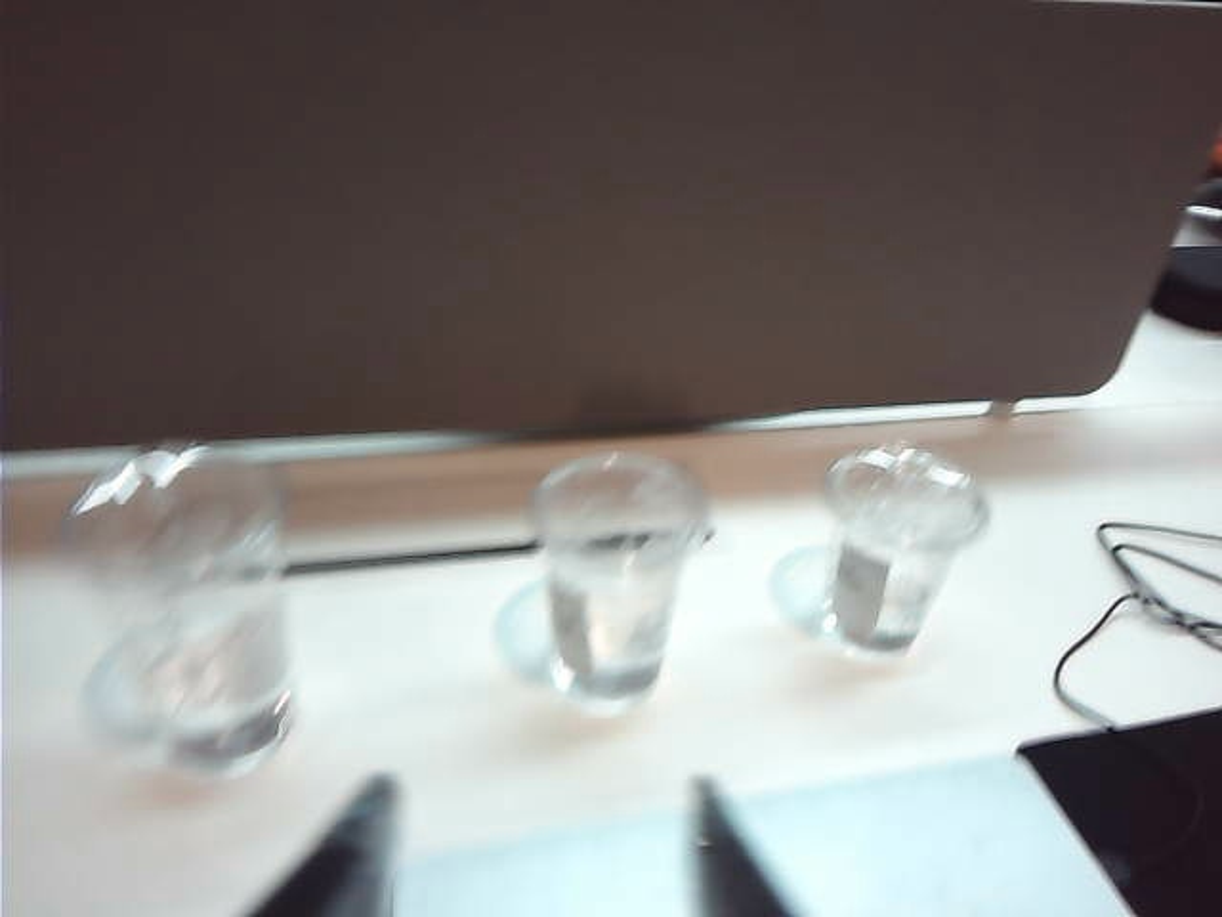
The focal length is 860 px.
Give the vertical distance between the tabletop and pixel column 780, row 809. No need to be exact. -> Approx. 0.02 m.
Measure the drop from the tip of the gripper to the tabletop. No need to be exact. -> Approx. 0.31 m.
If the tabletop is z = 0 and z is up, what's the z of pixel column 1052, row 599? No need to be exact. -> Approx. 0.00 m.
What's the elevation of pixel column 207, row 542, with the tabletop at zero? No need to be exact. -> Approx. 0.15 m.
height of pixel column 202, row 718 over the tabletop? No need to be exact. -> Approx. 0.04 m.
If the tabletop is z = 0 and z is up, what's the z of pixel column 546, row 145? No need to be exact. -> Approx. 0.25 m.
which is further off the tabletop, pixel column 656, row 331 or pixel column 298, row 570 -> Pixel column 656, row 331.
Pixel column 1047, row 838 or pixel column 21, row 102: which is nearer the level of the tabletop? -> Pixel column 1047, row 838.
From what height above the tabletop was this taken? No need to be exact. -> Approx. 0.40 m.
